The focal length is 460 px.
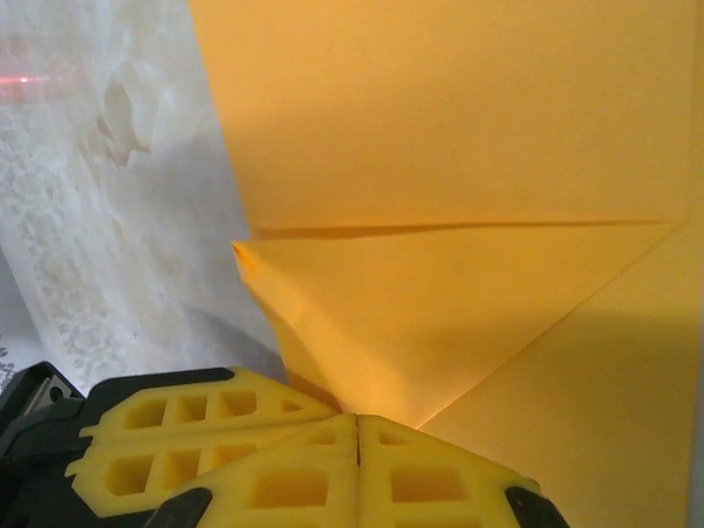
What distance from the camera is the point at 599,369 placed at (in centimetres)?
6.9

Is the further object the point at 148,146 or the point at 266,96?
the point at 148,146

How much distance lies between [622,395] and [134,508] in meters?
0.10

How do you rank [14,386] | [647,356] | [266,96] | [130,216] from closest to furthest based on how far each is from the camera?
1. [647,356]
2. [266,96]
3. [14,386]
4. [130,216]

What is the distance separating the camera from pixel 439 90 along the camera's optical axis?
0.07m

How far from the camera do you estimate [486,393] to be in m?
0.09

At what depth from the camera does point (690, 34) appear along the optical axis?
0.162 ft

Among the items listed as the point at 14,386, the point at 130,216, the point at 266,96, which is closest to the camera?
the point at 266,96

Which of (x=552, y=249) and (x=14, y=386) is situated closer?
(x=552, y=249)

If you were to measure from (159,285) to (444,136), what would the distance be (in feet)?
0.52

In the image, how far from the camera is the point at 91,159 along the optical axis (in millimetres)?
205

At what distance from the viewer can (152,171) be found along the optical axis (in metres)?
0.16

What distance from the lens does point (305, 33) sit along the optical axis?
0.291ft

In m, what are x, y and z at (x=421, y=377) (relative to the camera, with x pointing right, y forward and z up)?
(0.015, 0.098, -0.024)

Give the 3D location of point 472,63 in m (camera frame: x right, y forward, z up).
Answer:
(0.018, 0.067, 0.029)

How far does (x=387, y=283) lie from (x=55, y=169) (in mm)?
243

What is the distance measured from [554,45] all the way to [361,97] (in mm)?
35

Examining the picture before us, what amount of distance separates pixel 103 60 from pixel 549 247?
0.16 meters

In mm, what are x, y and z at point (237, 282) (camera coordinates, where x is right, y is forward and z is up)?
(-36, 145, -6)

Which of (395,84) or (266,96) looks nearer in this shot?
(395,84)

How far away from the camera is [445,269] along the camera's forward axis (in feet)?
0.27

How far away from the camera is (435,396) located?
0.10 meters

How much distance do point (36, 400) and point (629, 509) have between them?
0.16m
